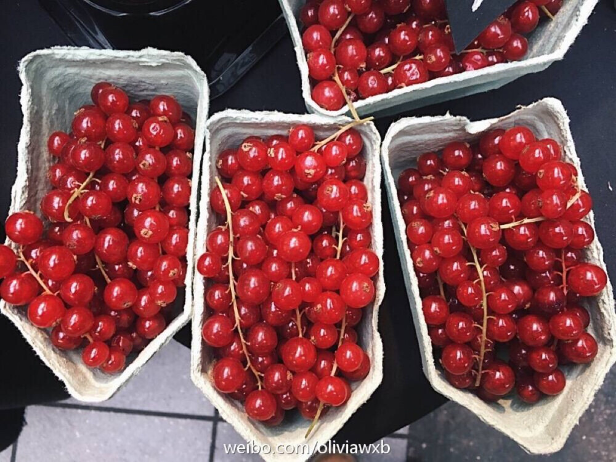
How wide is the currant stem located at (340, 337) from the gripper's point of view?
2 millimeters
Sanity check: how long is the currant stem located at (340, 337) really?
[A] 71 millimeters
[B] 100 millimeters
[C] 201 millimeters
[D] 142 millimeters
[B]
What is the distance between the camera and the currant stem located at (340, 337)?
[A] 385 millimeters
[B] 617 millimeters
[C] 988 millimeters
[A]
